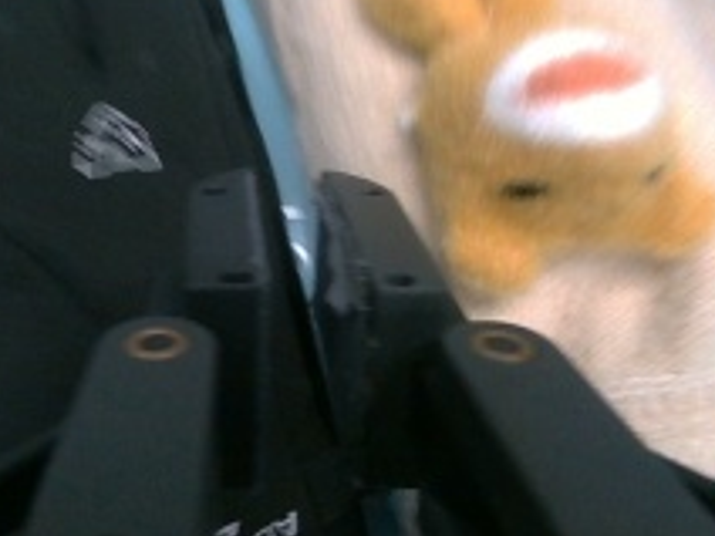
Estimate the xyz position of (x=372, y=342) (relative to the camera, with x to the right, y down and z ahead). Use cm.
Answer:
(0.1, 0.8, 8.5)

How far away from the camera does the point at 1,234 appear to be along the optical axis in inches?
4.84

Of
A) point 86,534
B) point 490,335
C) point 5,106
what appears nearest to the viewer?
point 86,534

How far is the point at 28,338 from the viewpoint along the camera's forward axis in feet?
0.40

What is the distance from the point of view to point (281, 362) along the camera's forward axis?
0.462 ft

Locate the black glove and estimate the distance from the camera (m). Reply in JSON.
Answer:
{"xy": [11, 166], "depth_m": 0.125}

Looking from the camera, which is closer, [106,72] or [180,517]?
[180,517]

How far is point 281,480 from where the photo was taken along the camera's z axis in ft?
0.44

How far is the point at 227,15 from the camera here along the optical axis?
0.16 metres

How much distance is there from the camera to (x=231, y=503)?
126mm

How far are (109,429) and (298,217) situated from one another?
10.3 centimetres

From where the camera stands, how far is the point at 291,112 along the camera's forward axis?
155mm

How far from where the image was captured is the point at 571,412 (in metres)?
0.07

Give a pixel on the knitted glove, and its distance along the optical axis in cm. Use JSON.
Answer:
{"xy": [21, 227], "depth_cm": 12.3}

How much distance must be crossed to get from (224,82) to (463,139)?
0.185 ft

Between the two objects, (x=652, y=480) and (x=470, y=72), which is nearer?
(x=652, y=480)

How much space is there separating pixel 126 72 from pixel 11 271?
4.5cm

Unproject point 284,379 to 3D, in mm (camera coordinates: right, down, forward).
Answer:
(-14, 21, 140)

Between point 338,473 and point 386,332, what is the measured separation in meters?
0.07
